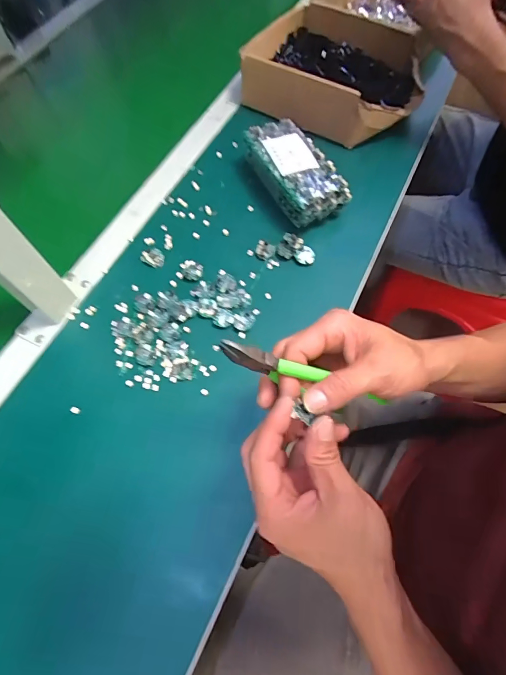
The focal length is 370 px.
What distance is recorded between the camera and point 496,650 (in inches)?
9.41

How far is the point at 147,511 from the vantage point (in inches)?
14.36

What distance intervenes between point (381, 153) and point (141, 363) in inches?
17.60

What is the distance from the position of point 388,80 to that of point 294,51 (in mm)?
163

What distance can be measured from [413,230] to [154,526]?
2.037 feet

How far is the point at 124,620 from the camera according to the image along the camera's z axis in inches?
13.09

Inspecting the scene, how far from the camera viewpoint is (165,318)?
17.12 inches

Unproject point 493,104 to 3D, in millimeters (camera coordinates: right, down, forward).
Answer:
(309, -299, 477)

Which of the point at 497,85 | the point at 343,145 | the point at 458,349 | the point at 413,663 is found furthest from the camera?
the point at 343,145

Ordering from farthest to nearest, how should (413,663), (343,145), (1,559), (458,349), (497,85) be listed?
(343,145) > (497,85) > (1,559) > (458,349) > (413,663)

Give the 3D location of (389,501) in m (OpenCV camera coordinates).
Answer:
(0.161, 0.194, 0.441)

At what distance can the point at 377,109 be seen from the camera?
1.677ft

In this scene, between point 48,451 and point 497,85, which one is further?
point 497,85

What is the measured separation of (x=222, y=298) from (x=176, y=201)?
17.6cm

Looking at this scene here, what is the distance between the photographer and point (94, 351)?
42.6cm

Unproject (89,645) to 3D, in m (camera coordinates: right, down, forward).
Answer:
(-0.144, 0.271, 0.328)

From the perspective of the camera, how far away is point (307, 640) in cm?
41.3

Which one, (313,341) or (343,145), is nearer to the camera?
(313,341)

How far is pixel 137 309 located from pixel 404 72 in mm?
537

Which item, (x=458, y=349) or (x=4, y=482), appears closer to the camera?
(x=458, y=349)

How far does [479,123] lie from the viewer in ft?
2.468

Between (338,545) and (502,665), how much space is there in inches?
4.95

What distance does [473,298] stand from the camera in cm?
74.5
